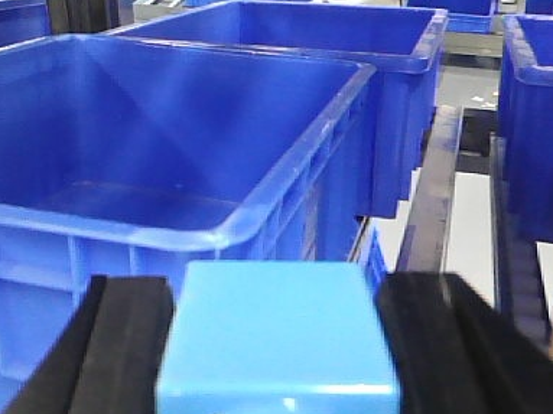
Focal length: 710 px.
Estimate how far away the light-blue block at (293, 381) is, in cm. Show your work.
True size ≈ 3.0 cm
Edge pixels: (158, 381), (397, 381)
Size in pixels = 397 - 158 = 239 px
Depth = focal length × true size / size in pixels = 710 × 3.0 / 239 = 8.9 cm
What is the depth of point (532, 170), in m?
0.663
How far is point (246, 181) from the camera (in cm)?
70.5
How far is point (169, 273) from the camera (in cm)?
29.3
